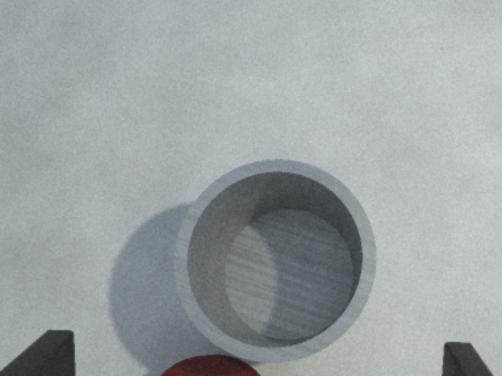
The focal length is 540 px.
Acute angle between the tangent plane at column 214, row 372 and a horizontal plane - 0°
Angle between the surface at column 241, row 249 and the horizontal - 0°
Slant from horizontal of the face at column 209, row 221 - 87°
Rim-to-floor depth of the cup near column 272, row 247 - 0.047 m
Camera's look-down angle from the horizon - 71°
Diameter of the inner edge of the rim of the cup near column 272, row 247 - 0.062 m
